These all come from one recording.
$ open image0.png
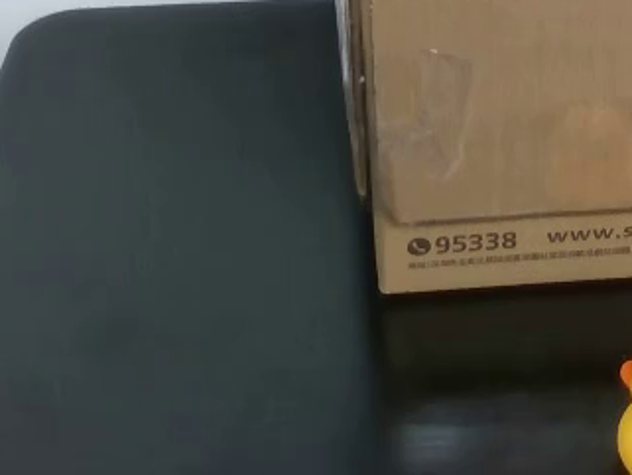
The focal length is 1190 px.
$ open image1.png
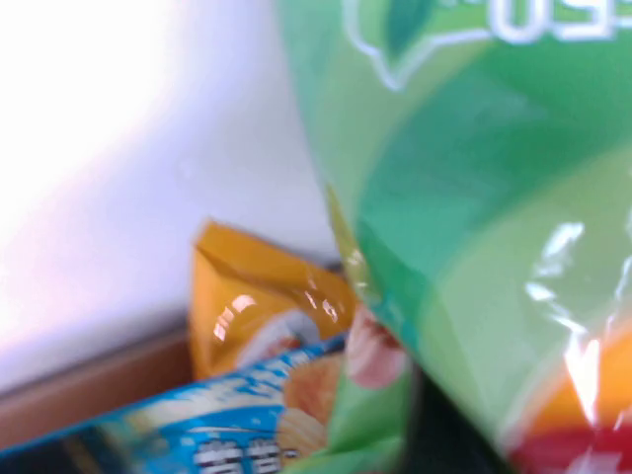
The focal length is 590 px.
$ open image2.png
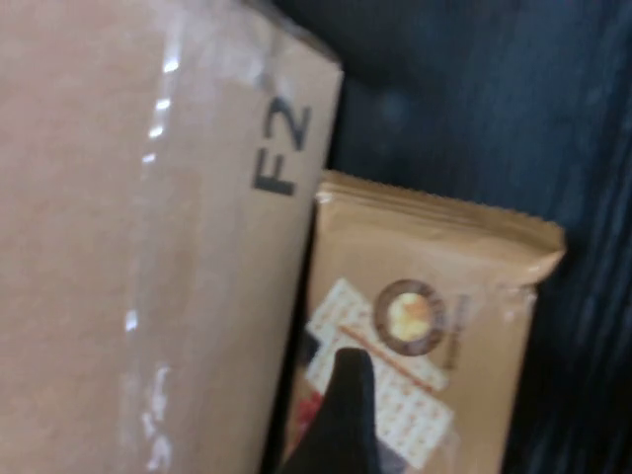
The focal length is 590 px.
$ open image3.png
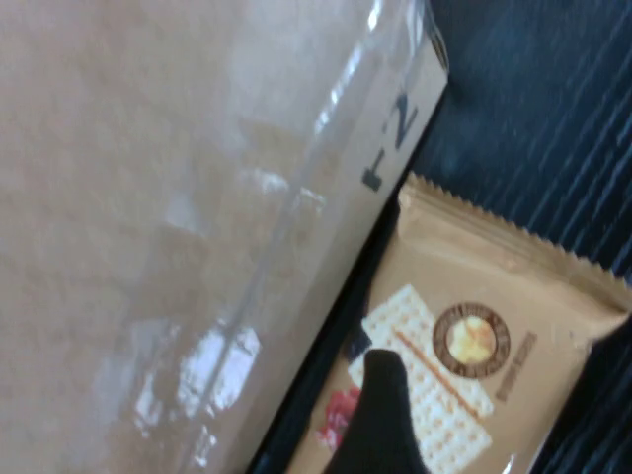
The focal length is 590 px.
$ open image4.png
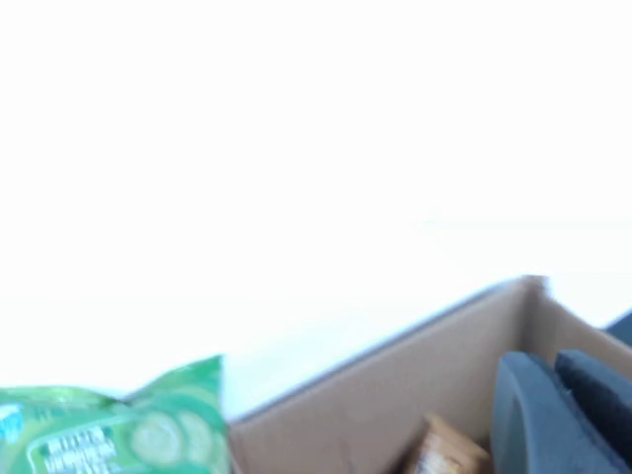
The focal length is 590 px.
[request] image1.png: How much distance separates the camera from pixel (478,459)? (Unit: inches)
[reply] about 3.0 inches
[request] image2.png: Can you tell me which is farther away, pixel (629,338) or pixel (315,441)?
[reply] pixel (629,338)
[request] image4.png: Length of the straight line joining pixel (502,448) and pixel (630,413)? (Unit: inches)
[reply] about 1.0 inches
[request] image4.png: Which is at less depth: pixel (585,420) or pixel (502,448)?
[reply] pixel (585,420)
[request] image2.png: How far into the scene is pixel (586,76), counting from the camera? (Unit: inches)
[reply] about 4.7 inches
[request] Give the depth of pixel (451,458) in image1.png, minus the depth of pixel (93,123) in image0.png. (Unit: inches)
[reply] -16.0 inches
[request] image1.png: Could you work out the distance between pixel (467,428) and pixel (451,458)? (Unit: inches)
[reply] about 0.3 inches
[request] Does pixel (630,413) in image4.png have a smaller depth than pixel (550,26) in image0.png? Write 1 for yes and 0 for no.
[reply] 1
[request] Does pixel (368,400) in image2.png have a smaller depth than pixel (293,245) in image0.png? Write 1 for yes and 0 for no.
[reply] 1
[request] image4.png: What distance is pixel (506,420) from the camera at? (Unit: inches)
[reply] about 4.1 inches
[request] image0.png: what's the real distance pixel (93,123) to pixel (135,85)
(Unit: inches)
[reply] about 1.1 inches
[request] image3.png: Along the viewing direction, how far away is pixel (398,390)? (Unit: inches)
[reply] about 3.7 inches
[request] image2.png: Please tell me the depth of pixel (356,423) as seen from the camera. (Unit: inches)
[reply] about 3.3 inches
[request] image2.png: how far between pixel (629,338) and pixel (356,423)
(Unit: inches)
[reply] about 2.4 inches
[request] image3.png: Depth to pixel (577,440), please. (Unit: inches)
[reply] about 4.9 inches
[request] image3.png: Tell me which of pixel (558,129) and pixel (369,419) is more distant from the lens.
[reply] pixel (558,129)
